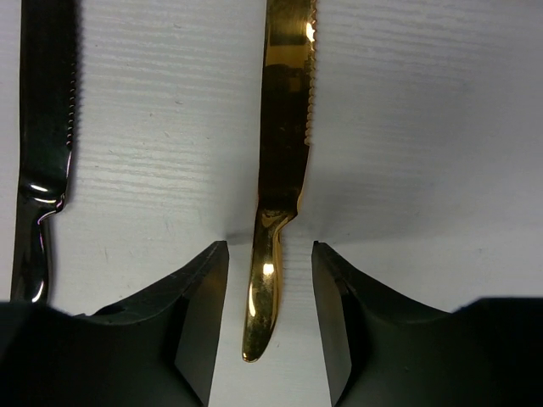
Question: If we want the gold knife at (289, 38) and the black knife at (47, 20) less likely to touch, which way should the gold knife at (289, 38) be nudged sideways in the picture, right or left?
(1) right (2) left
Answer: (1) right

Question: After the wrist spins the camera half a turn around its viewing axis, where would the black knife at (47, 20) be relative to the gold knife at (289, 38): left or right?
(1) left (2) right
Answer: (2) right

